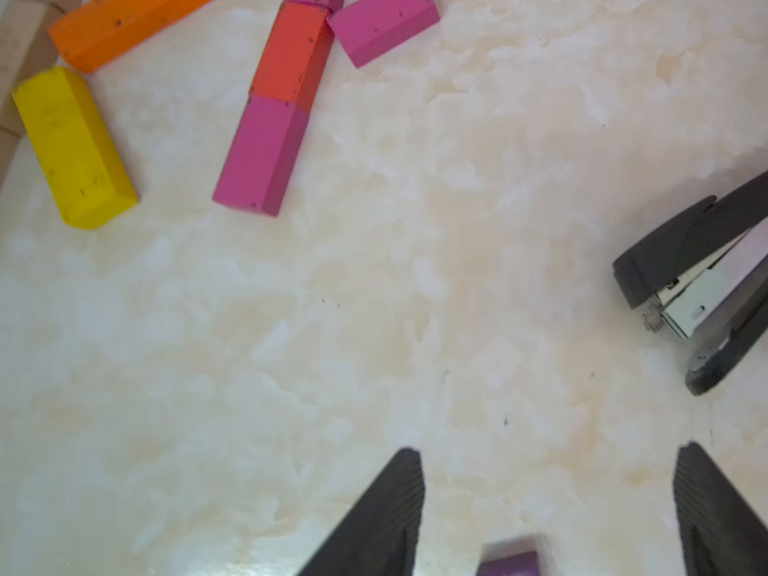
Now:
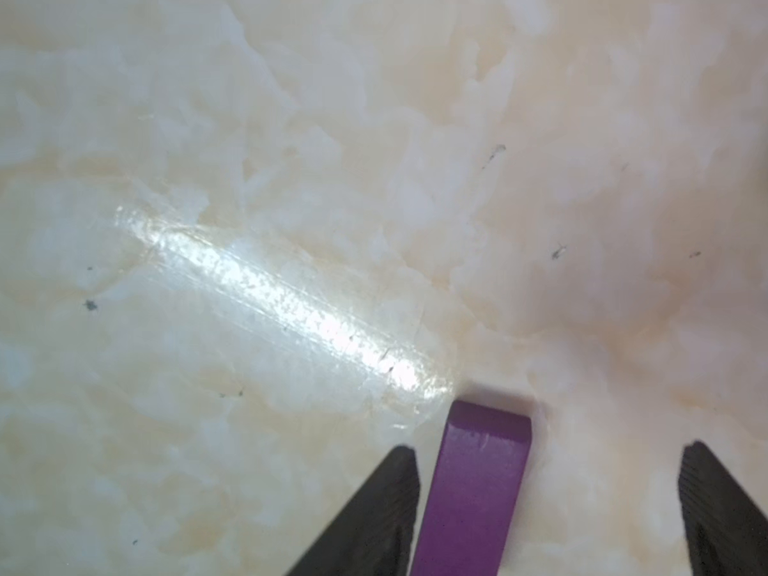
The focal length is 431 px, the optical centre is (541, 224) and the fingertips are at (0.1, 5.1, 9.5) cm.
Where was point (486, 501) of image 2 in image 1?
out of view
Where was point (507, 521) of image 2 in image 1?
out of view
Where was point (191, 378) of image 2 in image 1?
out of view
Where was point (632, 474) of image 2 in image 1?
[626, 558]
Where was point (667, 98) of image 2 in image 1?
[530, 293]
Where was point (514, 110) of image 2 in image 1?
[446, 346]
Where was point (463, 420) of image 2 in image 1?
[486, 575]
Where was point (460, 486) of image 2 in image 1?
out of view
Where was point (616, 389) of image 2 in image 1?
[584, 496]
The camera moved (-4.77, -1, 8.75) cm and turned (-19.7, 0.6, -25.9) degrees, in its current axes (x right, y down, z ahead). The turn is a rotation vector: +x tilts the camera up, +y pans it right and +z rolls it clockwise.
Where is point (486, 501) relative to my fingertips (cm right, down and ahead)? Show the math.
In image 1: out of view, so can't triangulate
Depth by eye ≈ 14.3 cm
Right of the camera ≈ -1.8 cm
Down from the camera ≈ 8.6 cm
From the fingertips = (right, down, depth) - fingertips = (-1.8, 8.6, 14.3) - (0.1, 5.1, 9.5) = (-1.9, 3.5, 4.8) cm
Between the fingers? no
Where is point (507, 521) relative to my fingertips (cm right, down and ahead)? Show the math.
In image 1: out of view, so can't triangulate
Depth by eye ≈ 14.4 cm
Right of the camera ≈ -1.1 cm
Down from the camera ≈ 9.3 cm
From the fingertips = (right, down, depth) - fingertips = (-1.1, 9.3, 14.4) - (0.1, 5.1, 9.5) = (-1.2, 4.2, 4.9) cm
Between the fingers? no
